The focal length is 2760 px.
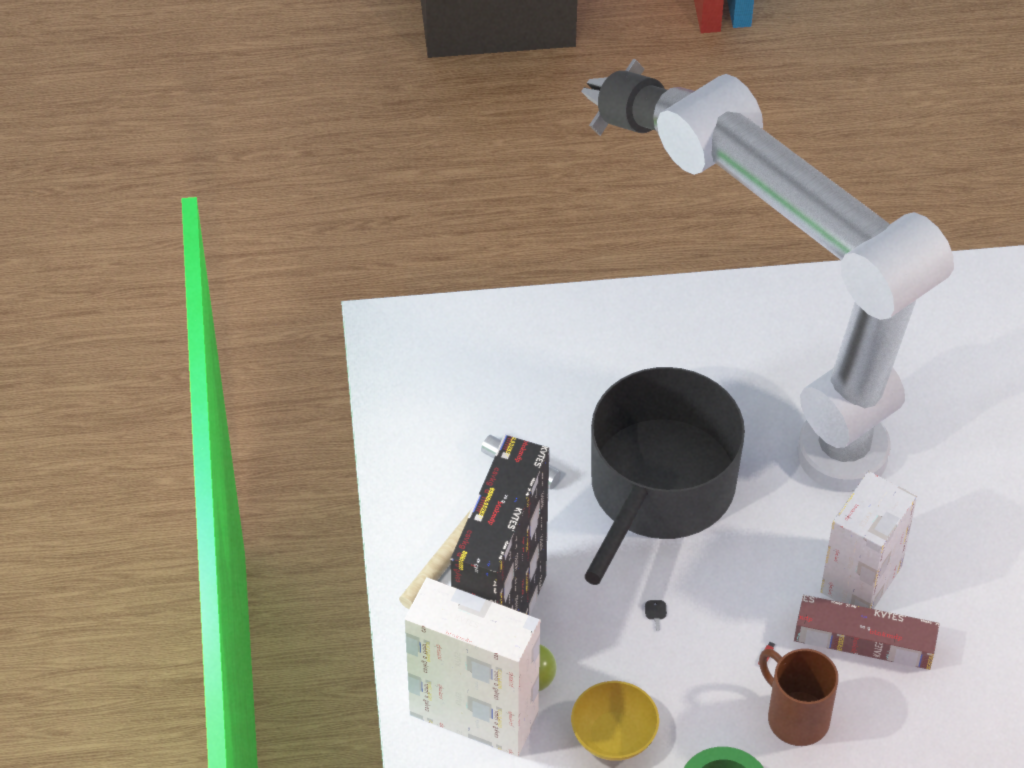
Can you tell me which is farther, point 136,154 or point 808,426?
point 136,154

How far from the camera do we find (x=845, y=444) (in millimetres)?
3577

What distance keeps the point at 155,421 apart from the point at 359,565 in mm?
442

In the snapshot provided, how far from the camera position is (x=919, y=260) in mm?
3302

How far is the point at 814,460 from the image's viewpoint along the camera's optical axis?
366.1cm

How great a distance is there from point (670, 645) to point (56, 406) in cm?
141.6

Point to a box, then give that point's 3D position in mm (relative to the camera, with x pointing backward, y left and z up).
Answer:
(868,542), at (-3432, -443, -197)

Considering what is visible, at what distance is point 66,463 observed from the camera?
4.47m

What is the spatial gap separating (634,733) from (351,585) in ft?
3.21

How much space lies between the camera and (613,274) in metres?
4.71

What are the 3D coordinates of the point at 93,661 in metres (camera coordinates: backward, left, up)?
(-4.250, 0.644, -0.427)

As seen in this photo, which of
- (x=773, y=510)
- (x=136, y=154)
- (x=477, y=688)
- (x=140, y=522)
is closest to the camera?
(x=477, y=688)

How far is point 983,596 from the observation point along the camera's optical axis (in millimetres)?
3577

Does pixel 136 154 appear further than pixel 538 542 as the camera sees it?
Yes

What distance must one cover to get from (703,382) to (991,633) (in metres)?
0.50

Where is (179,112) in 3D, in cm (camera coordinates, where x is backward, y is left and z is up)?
(-492.3, 59.3, 48.4)

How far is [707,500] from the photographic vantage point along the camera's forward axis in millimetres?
3577

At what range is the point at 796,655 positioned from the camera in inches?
134.34
